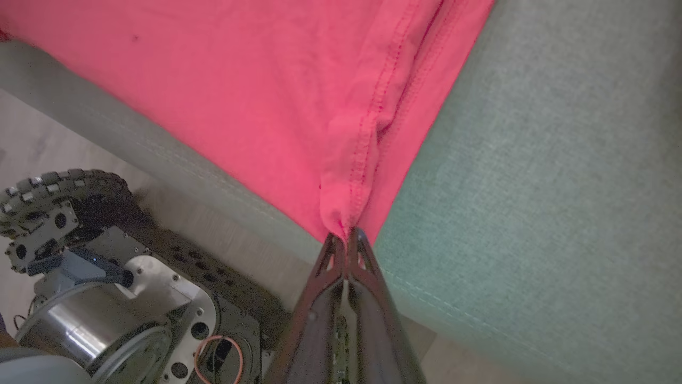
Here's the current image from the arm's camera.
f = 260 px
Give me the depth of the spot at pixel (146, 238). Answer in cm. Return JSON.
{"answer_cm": 41.0}
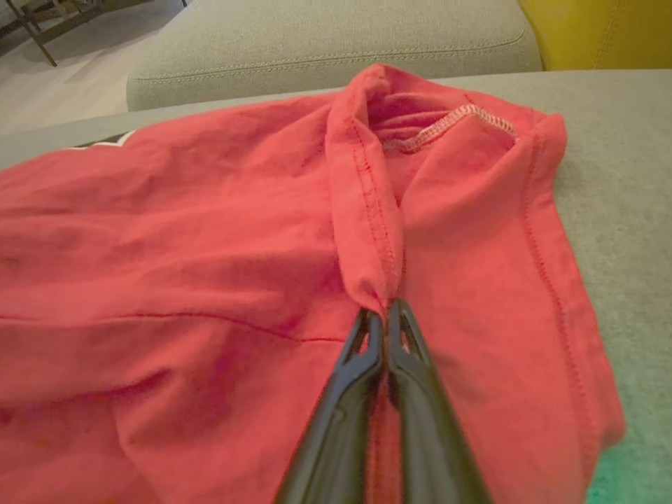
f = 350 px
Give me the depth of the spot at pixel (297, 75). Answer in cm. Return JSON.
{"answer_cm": 44.9}
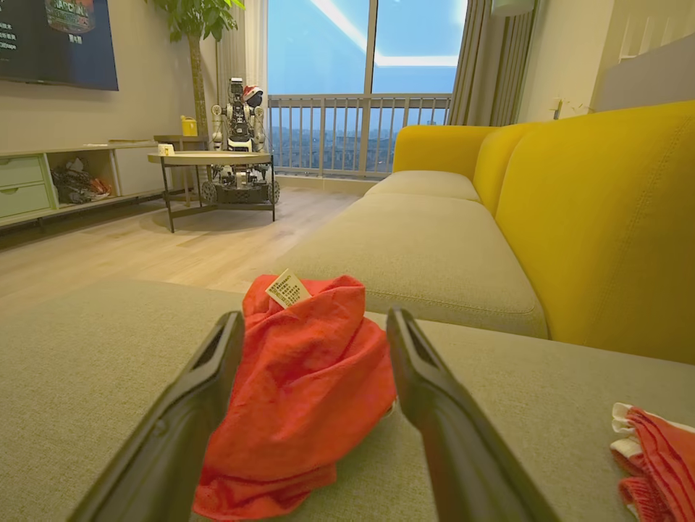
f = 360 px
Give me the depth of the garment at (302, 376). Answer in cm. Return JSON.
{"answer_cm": 23.4}
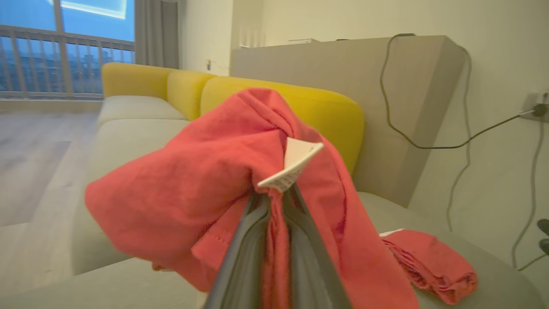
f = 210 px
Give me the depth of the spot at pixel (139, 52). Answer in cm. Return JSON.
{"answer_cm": 286.9}
